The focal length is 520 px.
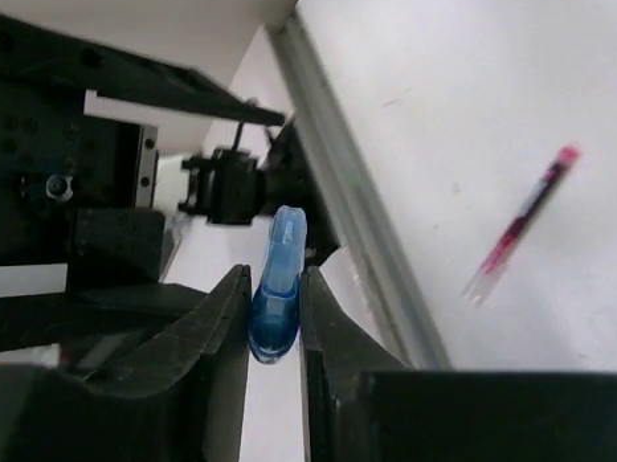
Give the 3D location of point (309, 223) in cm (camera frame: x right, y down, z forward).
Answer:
(0.0, -1.0, 61.6)

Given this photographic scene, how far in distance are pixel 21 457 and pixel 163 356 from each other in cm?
5.2

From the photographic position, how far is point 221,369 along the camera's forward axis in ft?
0.28

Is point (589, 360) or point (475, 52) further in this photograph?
point (475, 52)

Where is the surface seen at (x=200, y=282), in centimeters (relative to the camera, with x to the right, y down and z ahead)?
(-19.0, 9.0, 91.4)

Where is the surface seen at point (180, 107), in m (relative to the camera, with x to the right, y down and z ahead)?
(-0.053, -0.051, 0.211)

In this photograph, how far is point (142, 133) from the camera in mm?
263

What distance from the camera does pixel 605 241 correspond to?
0.34m

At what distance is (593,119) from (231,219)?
0.35 meters

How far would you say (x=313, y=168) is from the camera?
615 mm

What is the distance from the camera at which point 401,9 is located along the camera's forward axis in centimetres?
51.7

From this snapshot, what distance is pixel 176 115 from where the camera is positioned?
87.4cm

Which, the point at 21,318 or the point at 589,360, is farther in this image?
the point at 589,360

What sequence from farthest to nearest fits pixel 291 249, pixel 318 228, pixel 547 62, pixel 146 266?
pixel 318 228 > pixel 547 62 > pixel 146 266 > pixel 291 249

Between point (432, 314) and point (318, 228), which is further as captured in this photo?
point (318, 228)

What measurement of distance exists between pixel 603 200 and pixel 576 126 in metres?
0.06

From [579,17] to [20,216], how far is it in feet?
1.23

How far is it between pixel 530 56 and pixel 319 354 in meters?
0.38

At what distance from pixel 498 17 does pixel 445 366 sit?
292 mm

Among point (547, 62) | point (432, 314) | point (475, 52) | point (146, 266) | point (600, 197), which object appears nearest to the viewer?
point (146, 266)

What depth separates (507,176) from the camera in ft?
1.33

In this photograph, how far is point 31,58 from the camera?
0.20m

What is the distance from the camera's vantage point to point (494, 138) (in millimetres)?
416
